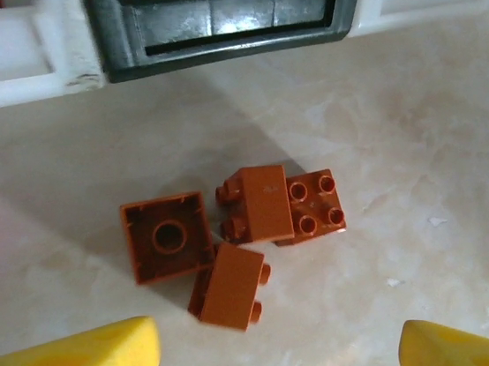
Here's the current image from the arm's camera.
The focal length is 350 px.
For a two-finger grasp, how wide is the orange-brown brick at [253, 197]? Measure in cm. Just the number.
2.7
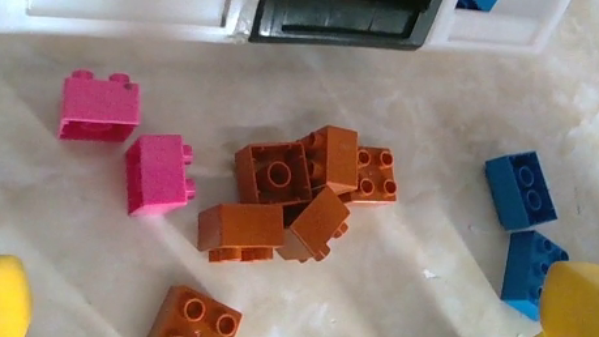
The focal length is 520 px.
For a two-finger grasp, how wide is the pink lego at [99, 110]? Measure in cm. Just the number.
3.1
